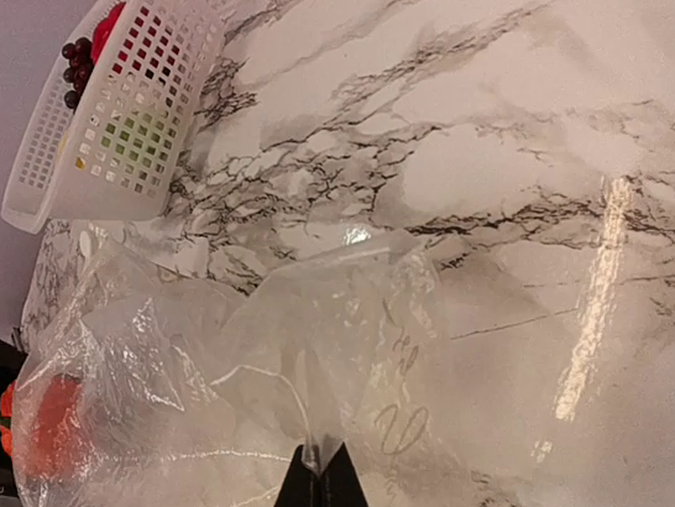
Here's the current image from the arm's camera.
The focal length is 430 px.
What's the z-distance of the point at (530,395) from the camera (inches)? around 5.4 inches
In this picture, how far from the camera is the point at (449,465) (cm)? around 14.6 centimeters
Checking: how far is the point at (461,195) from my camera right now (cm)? around 17.3 centimeters
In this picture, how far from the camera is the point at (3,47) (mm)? around 551 millimeters
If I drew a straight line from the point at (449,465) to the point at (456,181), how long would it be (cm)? around 11.6 centimeters
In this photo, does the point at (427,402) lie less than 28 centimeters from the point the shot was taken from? yes
